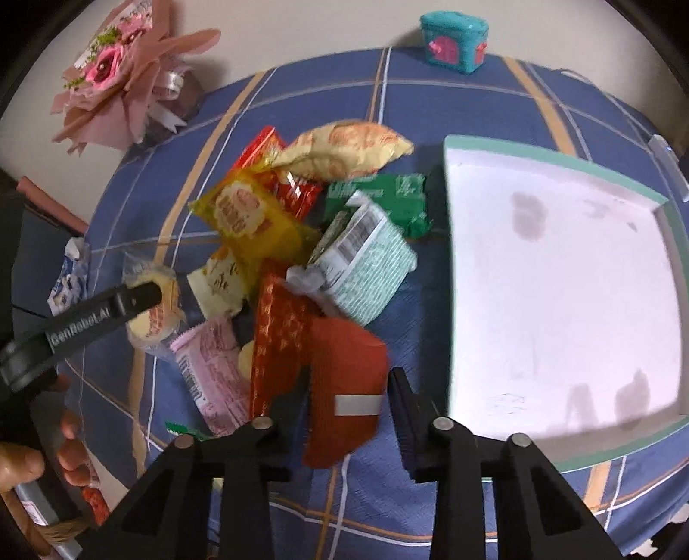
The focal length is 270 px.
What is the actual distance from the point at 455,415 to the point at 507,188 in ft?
0.57

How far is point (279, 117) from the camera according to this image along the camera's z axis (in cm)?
25.6

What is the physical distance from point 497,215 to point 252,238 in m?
0.17

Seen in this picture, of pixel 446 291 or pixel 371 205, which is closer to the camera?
pixel 371 205

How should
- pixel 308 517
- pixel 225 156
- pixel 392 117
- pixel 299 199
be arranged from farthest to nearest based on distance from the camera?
pixel 225 156 > pixel 392 117 > pixel 299 199 > pixel 308 517

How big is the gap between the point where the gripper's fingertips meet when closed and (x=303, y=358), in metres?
0.03

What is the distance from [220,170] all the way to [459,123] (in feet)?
0.86

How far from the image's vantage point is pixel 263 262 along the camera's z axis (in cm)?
14.4

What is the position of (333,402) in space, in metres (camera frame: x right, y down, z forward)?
(-0.007, 0.043, 0.108)

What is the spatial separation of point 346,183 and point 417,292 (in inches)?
3.58

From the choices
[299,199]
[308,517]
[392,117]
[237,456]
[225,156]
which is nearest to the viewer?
[237,456]

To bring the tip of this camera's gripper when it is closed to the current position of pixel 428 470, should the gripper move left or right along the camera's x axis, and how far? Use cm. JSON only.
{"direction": "right", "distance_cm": 2.2}

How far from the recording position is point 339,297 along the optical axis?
0.14m

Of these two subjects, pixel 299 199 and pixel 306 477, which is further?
pixel 299 199

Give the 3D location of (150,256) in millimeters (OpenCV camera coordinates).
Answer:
(-231, -54, 243)

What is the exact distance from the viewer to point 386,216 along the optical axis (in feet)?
0.48

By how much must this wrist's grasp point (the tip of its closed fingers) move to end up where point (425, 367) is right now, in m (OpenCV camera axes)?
(0.045, 0.002, 0.025)

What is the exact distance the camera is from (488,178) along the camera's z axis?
0.18m

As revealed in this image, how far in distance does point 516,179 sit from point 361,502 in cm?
26.8

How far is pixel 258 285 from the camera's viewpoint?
0.15 metres

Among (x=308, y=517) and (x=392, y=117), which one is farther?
(x=392, y=117)

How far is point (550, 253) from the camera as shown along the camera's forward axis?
0.495 feet

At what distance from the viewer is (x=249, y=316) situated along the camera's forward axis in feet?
0.61

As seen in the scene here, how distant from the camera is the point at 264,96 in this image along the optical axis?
287 millimetres

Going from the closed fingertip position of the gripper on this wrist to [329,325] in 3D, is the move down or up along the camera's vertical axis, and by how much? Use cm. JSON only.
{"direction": "up", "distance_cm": 2.7}

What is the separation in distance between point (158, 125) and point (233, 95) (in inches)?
5.79

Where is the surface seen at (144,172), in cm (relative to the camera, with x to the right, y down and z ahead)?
(-36.5, -23.3, 32.3)
